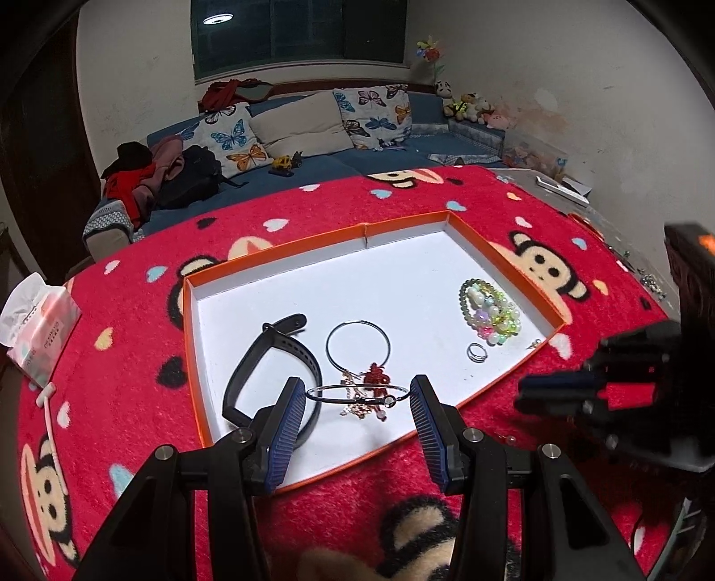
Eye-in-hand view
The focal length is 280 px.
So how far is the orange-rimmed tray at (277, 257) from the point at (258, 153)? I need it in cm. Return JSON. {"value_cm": 144.1}
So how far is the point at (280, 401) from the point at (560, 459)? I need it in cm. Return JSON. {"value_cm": 10.2}
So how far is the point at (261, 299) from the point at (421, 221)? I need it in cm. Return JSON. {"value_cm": 19.7}
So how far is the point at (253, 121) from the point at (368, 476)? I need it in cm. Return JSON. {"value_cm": 174.4}
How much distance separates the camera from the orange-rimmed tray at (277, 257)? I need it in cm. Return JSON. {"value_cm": 25.0}
